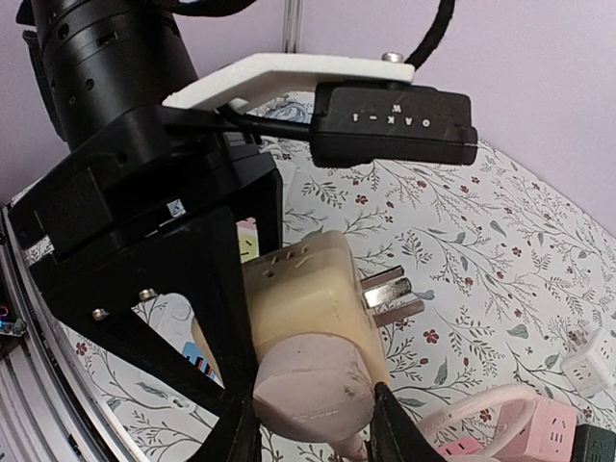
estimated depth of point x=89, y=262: 0.071 m
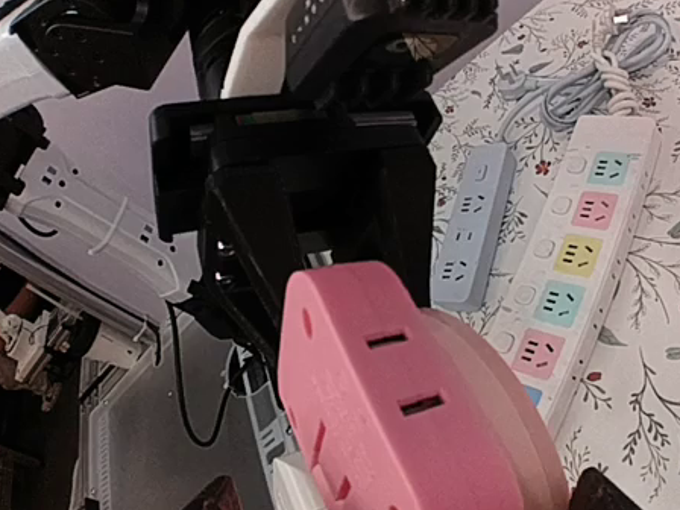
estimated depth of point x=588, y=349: 0.343 m
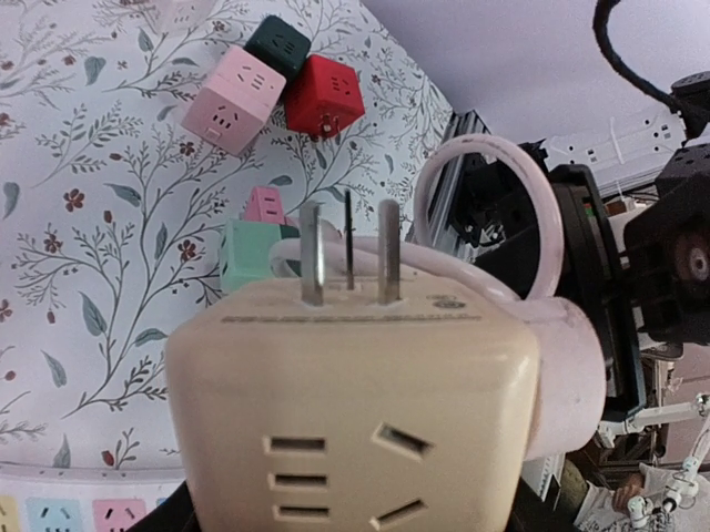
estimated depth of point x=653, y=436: 2.027 m
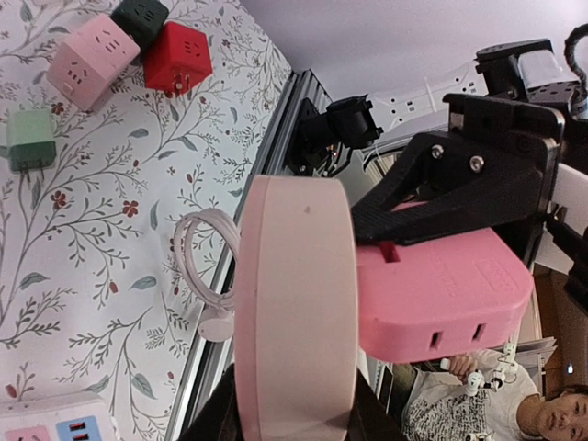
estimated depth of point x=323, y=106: 0.696 m
